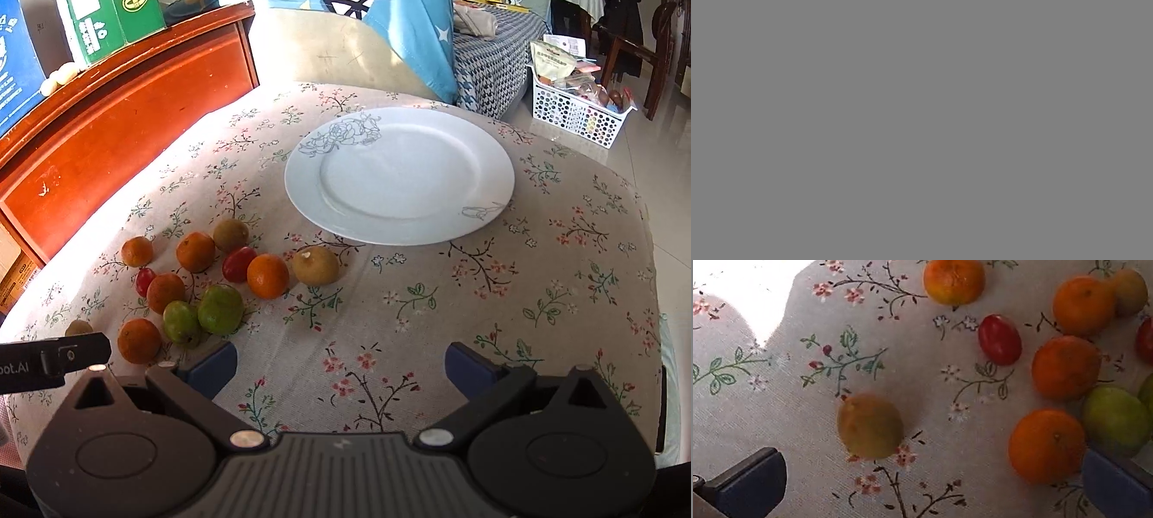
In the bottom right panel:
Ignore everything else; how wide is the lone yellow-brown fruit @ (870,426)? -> 2.9 cm
